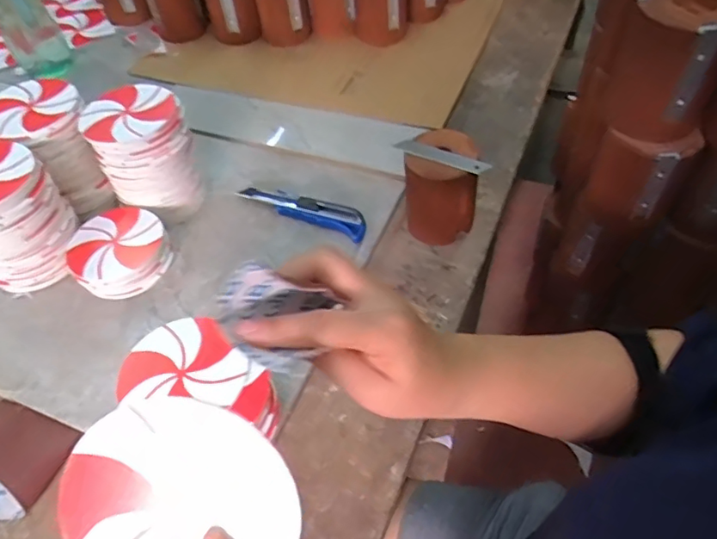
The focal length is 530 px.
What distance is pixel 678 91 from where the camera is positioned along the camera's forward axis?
0.415m

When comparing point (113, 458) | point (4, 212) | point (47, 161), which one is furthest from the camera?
point (47, 161)

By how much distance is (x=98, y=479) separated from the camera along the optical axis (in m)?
0.225

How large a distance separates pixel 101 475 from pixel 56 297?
0.417 meters

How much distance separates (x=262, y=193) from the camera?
639mm

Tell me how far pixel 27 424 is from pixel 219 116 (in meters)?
0.449

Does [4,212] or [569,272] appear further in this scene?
[569,272]

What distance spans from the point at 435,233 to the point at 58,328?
1.340 feet

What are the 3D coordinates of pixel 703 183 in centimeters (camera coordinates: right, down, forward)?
(30.1, -7.4, 46.2)

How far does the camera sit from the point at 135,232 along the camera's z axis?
580 mm

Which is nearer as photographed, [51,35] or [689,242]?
[689,242]

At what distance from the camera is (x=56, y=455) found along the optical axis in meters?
0.467

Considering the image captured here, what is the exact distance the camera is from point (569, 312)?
636 millimetres

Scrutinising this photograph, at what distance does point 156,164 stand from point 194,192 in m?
0.065

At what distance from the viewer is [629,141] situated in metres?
0.449

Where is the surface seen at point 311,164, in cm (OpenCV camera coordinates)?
(-5.9, -13.1, 67.7)

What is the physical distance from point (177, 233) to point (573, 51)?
167.1 cm

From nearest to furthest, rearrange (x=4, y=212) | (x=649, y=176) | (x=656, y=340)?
(x=656, y=340), (x=649, y=176), (x=4, y=212)

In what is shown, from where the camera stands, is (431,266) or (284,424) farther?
(431,266)

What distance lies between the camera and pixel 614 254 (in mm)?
545

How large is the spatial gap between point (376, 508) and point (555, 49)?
71.8 centimetres

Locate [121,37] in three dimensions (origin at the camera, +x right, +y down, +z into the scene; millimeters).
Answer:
(-399, -390, 918)

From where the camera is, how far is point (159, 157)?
570 mm
